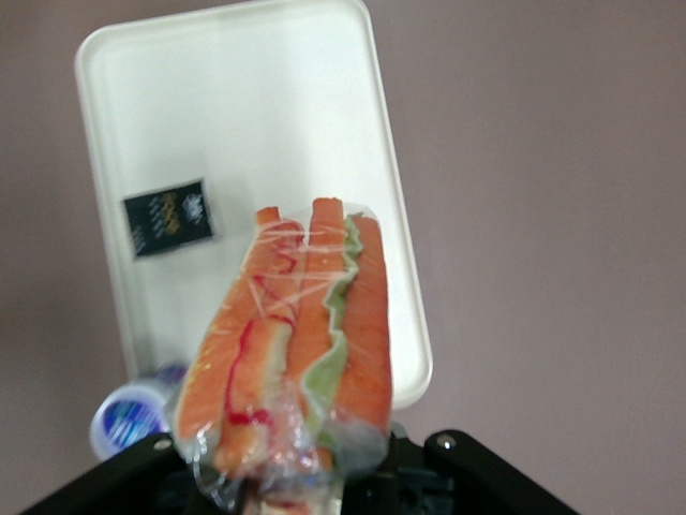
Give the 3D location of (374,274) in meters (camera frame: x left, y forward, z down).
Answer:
(-0.007, 0.115, 0.004)

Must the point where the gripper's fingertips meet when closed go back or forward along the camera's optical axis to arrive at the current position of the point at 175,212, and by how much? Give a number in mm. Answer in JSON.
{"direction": "forward", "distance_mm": 192}

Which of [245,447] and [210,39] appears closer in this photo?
[245,447]

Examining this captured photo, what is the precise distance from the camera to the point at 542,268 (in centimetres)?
38.5

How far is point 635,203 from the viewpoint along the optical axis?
38.7 centimetres

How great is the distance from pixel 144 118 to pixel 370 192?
0.714ft

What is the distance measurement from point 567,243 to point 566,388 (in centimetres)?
13.7

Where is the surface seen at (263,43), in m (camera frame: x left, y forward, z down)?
(0.078, 0.378, -0.198)

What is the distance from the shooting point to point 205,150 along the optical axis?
0.376 metres

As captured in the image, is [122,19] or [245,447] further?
[122,19]

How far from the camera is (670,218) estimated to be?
1.274 feet

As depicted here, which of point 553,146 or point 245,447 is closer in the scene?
point 245,447

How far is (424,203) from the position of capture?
383 millimetres

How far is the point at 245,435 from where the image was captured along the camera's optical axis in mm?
78

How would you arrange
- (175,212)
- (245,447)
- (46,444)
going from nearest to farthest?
(245,447)
(175,212)
(46,444)

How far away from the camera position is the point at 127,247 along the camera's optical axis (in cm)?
37.1

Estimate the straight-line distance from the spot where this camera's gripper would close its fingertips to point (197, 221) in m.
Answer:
0.241

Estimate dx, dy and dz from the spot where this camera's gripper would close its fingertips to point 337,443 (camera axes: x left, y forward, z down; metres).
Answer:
(-0.008, -0.076, -0.018)

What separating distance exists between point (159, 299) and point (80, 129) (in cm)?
17.2

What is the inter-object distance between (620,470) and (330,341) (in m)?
0.435

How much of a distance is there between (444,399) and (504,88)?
29.6cm

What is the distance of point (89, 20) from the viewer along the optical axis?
0.375 meters

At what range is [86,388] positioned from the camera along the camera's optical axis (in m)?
0.374

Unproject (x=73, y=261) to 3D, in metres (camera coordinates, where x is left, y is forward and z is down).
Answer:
(0.250, 0.374, 0.003)

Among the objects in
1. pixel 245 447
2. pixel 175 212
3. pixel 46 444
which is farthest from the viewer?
pixel 46 444

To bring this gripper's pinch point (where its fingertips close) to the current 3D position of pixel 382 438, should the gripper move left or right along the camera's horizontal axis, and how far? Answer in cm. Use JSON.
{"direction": "right", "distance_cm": 1.7}
